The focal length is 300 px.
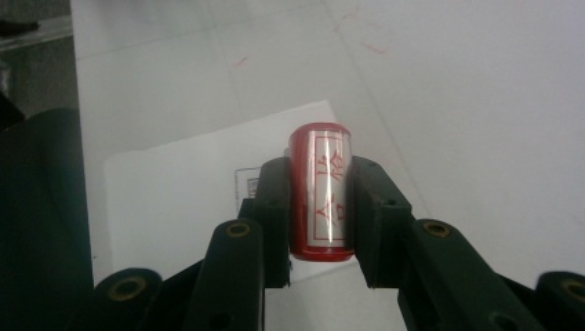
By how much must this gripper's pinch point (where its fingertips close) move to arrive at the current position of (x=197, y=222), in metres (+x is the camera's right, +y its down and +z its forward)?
(-0.064, 0.028, 0.064)

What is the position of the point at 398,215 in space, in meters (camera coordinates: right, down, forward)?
(0.026, 0.013, 0.074)

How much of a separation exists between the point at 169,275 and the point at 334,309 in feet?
0.306

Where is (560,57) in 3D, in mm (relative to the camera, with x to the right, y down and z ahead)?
(208, -84, 231)

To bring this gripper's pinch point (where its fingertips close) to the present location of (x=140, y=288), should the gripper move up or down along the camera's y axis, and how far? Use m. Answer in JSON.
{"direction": "down", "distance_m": 0.017}

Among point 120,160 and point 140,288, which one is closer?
point 140,288

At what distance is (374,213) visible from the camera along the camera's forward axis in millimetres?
76

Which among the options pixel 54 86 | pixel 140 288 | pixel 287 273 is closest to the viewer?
pixel 140 288

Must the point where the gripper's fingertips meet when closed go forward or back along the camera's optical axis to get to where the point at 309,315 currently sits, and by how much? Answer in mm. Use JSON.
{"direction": "forward", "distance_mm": 50}

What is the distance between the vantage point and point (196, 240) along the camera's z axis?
0.173 metres

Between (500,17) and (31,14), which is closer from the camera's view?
(500,17)

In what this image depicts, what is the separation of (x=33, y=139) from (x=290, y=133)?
24.3cm

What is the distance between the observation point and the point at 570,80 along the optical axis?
22.3 cm

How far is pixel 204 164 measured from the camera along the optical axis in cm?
19.0

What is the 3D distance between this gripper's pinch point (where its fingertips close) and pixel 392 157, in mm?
103

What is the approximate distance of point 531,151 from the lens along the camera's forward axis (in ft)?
0.660

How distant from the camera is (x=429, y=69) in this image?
0.738 ft

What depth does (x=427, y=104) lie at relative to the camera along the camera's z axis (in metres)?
0.214

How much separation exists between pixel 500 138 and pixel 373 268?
0.182 meters

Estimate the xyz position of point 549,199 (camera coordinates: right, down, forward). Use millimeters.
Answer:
(164, 22, 189)

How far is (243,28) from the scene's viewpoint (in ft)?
0.772

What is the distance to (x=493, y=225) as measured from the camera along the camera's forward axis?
18.2cm

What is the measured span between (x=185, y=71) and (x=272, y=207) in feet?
0.585

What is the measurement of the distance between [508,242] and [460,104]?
9.7 centimetres

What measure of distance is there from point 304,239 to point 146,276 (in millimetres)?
46

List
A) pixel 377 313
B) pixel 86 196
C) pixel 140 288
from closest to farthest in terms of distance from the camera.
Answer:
pixel 140 288 < pixel 377 313 < pixel 86 196

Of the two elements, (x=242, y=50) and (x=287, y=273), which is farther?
(x=242, y=50)
